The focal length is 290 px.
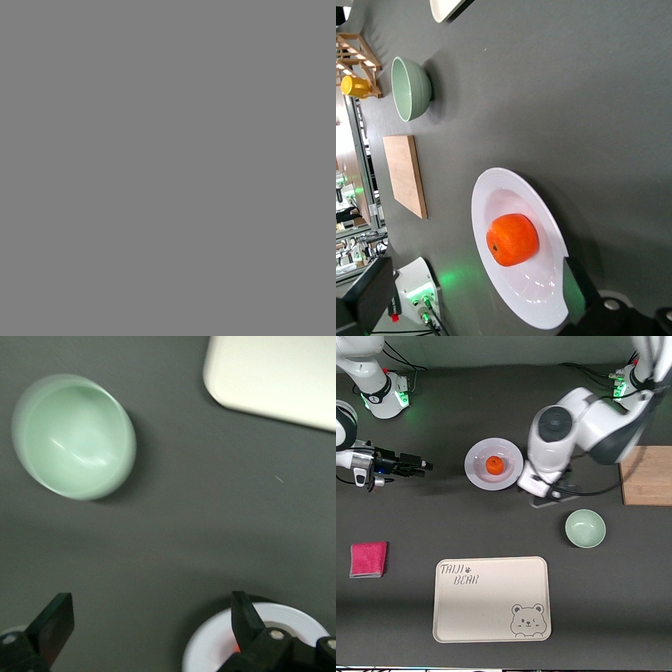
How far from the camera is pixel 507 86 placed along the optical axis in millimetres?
388

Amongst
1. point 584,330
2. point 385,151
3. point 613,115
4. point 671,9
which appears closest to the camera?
point 584,330

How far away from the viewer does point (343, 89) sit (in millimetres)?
958

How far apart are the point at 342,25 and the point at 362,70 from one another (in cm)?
36.0

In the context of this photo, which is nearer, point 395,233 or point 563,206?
point 563,206

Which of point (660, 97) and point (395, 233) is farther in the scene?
point (395, 233)

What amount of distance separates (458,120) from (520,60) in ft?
0.676

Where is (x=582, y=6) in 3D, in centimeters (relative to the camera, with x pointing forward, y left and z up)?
(27.0, -7.3, 15.1)

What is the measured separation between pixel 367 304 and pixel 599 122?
24.2cm

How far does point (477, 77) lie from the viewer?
445 mm

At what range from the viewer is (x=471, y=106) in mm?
477

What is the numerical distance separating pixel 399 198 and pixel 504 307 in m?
0.624

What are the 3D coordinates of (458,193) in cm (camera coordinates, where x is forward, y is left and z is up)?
(59.0, 9.3, -5.1)

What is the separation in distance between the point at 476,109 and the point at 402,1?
0.385 m

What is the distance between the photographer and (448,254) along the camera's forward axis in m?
0.727

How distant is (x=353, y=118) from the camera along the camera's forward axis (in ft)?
6.378

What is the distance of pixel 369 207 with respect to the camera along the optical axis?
6.713ft

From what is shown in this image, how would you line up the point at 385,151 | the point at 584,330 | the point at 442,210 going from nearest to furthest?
the point at 584,330, the point at 442,210, the point at 385,151

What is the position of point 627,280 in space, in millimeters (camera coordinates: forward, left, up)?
(289, -122, -111)

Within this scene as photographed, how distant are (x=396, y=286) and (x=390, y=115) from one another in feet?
1.742

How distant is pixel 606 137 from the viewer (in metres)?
0.278

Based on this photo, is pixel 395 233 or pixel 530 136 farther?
pixel 395 233

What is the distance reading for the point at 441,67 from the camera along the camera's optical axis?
540 millimetres
